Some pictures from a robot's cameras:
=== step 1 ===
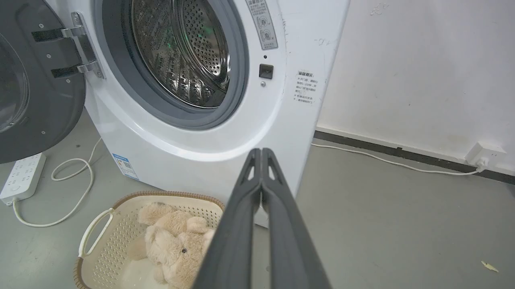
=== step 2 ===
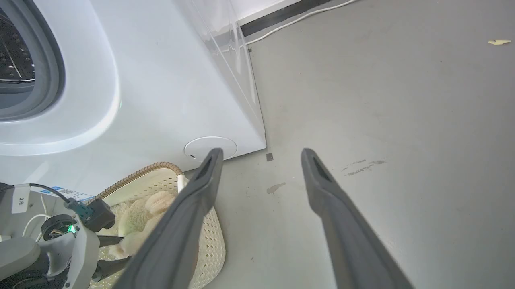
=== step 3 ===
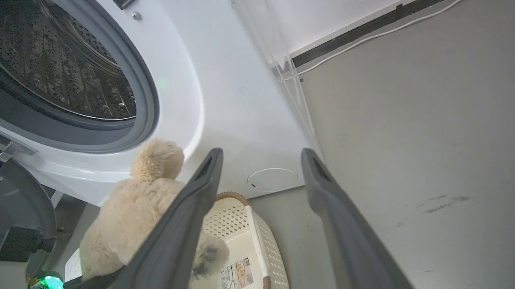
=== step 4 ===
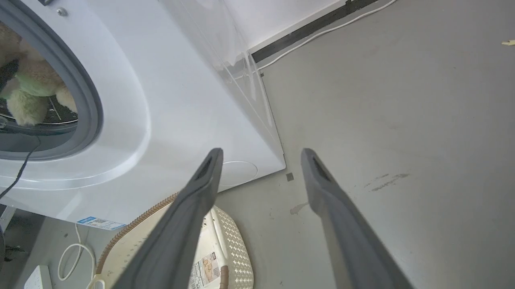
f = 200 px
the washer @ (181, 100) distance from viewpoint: 27.5 centimetres
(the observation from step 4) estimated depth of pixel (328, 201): 7.8 centimetres
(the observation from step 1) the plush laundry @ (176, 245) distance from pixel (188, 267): 5.2 centimetres
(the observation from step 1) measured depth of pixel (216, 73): 70.3 centimetres
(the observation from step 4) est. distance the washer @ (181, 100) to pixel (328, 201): 25.1 centimetres
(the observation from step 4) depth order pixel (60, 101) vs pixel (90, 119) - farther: Pixel (60, 101)
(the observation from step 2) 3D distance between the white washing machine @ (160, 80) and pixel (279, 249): 36.2 centimetres
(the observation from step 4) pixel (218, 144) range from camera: 36.2 centimetres
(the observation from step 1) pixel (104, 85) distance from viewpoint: 48.2 centimetres
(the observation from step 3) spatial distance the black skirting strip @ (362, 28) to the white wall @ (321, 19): 14.8 centimetres
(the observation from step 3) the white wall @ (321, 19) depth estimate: 68.1 centimetres
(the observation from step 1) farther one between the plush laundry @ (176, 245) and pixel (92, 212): Pixel (92, 212)
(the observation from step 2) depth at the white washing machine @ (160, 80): 26.6 centimetres
